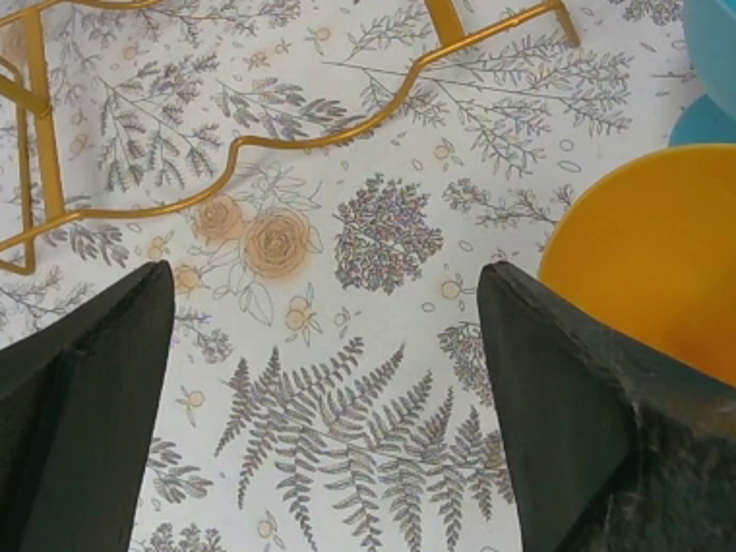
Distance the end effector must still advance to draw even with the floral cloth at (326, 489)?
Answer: ~3.7 cm
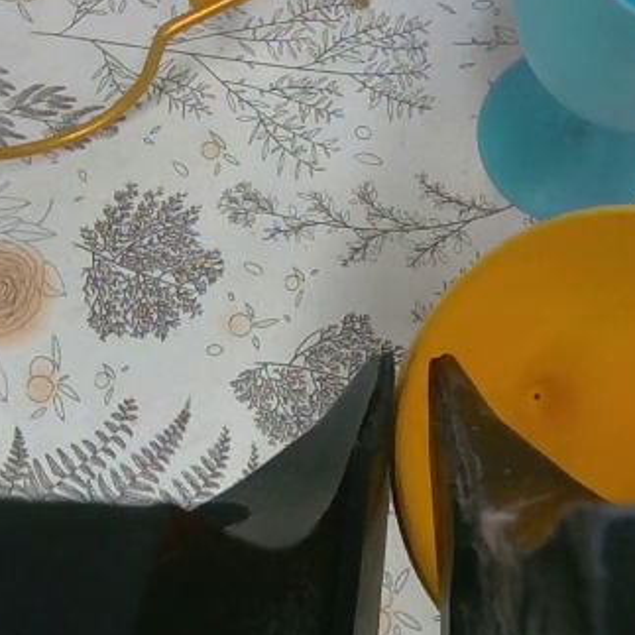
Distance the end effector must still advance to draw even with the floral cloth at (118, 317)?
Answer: ~9.9 cm
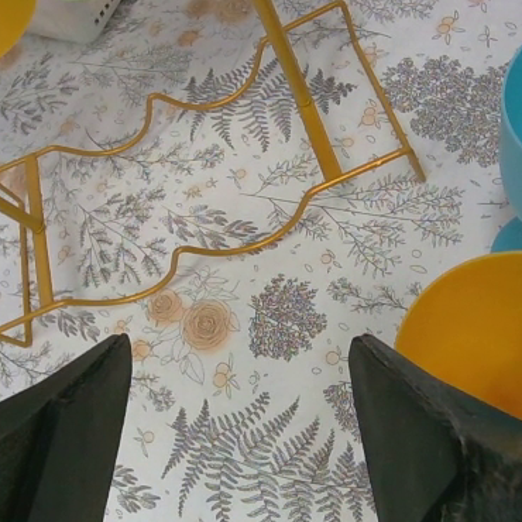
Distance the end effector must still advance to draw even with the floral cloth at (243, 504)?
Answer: ~3.5 cm
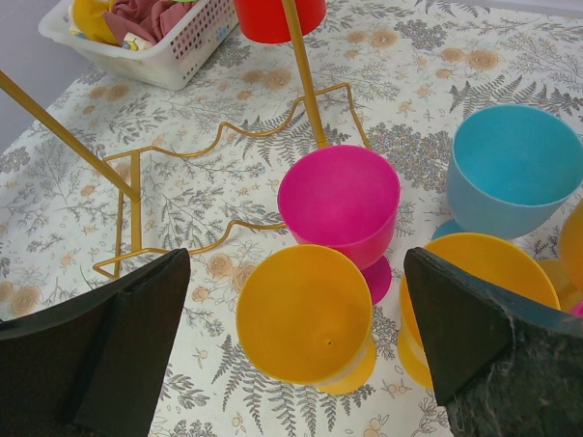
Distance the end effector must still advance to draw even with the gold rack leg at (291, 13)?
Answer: ~22.4 cm
